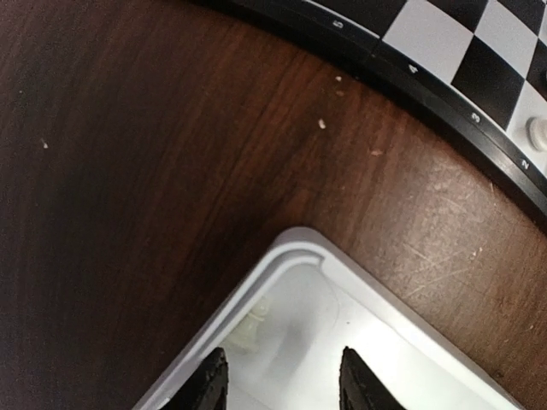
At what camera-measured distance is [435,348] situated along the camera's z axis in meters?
0.11

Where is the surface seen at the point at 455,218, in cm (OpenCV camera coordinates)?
(7.7, 0.2, 11.1)

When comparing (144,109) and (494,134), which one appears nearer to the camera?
(494,134)

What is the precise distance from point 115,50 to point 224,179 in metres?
0.09

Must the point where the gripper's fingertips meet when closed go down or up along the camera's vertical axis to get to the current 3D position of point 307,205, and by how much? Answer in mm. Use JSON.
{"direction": "up", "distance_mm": 56}

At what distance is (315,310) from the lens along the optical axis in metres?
0.12

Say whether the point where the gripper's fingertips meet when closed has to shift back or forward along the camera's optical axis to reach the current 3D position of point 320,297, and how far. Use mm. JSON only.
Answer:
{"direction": "forward", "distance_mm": 21}

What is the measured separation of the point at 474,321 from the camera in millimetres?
114

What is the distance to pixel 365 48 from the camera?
0.307 feet

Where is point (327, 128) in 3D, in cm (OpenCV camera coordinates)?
(1.9, -3.4, 11.2)

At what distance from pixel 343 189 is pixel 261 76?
0.06 m

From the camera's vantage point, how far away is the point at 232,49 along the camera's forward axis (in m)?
0.11

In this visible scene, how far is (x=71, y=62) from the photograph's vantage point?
0.389 feet

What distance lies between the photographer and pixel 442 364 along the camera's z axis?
109mm

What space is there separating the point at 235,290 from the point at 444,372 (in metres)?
0.11

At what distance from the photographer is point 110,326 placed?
0.421 ft

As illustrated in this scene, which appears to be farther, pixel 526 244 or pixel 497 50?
pixel 526 244

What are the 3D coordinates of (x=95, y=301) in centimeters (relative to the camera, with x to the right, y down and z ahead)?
(-10.0, 4.8, 12.8)

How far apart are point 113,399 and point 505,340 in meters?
0.23

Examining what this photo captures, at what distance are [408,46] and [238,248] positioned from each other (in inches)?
4.24

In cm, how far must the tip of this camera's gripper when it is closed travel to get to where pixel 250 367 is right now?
3.5

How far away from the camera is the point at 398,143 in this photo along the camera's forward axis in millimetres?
111

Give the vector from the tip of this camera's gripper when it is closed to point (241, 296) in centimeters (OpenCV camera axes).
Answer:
(-1.7, -1.8, 2.2)

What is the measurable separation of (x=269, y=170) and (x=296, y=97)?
0.03m
